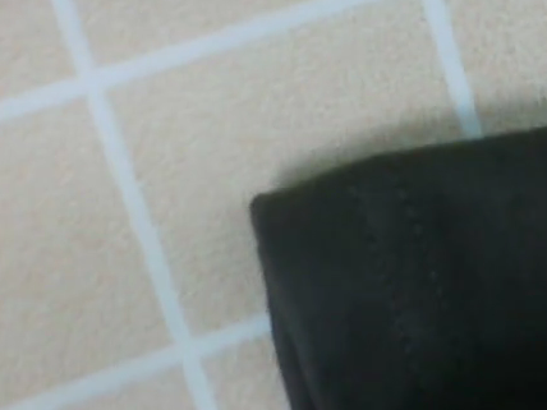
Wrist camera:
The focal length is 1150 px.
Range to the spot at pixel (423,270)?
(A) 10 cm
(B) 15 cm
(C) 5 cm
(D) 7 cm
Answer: (B) 15 cm
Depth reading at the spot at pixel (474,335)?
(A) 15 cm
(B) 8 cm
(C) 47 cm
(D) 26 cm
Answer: (A) 15 cm
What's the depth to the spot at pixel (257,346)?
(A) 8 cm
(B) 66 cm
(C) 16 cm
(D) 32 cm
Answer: (C) 16 cm
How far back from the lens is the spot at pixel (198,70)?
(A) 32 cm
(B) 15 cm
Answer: (B) 15 cm
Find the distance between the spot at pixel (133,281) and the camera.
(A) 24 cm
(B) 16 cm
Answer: (B) 16 cm
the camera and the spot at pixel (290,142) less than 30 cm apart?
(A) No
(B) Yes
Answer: (B) Yes
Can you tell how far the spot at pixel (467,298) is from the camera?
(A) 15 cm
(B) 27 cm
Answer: (A) 15 cm
